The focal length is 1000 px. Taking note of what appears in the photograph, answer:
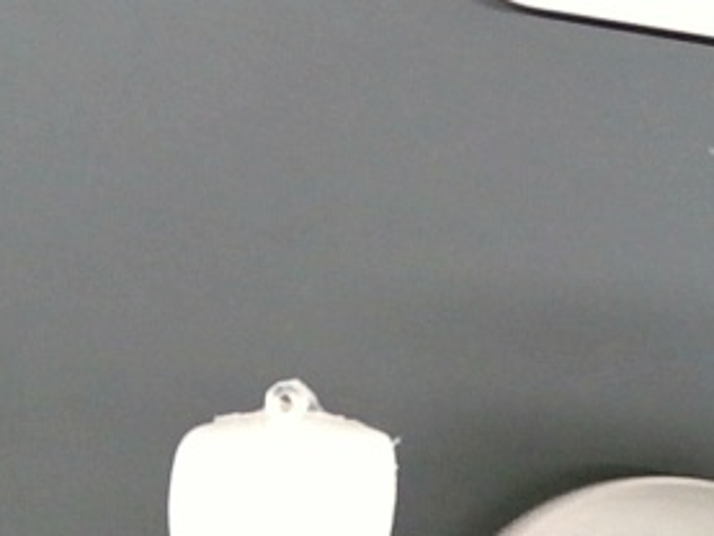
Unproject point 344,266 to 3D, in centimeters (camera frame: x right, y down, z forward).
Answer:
(-0.6, 0.0, 44.8)

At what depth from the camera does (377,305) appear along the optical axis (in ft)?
1.487

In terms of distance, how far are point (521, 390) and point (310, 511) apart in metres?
0.340

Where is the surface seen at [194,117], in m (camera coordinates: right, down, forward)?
(-0.070, -0.065, 0.431)

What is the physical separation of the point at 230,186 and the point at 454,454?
164 millimetres

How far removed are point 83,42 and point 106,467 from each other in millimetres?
196

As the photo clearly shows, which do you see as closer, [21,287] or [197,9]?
[197,9]

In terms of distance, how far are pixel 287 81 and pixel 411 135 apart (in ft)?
0.190

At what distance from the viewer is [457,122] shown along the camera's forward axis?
433 millimetres

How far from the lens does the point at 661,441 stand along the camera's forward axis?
1.548 feet

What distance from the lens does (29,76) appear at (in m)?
0.426

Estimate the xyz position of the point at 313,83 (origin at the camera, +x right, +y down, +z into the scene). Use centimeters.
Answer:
(-1.9, -7.8, 42.8)

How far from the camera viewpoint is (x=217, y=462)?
5.44 inches

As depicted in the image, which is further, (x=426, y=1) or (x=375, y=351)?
(x=375, y=351)

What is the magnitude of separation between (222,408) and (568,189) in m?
0.186

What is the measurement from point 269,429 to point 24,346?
1.129ft

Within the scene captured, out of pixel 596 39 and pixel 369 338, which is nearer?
pixel 596 39

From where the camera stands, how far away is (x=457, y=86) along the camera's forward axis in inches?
16.91

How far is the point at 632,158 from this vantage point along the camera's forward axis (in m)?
0.438

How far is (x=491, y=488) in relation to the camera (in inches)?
18.76

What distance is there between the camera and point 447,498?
47.8cm
